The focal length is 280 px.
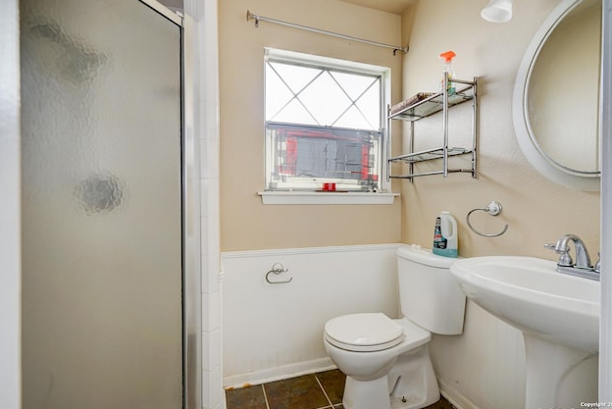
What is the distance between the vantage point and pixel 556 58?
102 cm

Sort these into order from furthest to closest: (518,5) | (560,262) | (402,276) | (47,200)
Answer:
(402,276)
(518,5)
(560,262)
(47,200)

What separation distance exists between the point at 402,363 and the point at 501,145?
1.19 meters

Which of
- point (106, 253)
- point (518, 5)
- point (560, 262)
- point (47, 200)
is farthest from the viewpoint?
point (518, 5)

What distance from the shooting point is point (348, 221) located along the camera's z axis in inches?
69.9

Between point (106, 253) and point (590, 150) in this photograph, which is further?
point (590, 150)

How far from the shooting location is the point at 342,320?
147cm

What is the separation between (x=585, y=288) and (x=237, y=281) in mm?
1448

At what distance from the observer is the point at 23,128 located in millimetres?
500

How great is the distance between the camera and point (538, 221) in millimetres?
1075

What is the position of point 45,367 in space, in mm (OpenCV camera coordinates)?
(-516, 323, 550)

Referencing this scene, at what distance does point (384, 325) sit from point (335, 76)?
5.12ft

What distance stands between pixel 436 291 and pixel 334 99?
1319 mm

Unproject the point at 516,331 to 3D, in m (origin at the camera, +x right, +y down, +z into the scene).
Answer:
(0.86, 0.52, 1.12)

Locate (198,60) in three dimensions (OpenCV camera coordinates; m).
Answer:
(-0.40, -0.54, 1.04)

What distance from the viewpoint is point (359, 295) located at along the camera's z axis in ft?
5.86

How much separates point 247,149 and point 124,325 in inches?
42.9

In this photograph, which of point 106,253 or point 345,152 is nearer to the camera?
point 106,253

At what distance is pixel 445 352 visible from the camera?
58.3 inches

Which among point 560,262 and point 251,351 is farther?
point 251,351

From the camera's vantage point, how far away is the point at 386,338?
1265 millimetres

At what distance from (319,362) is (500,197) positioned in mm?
1362

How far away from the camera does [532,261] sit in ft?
3.41
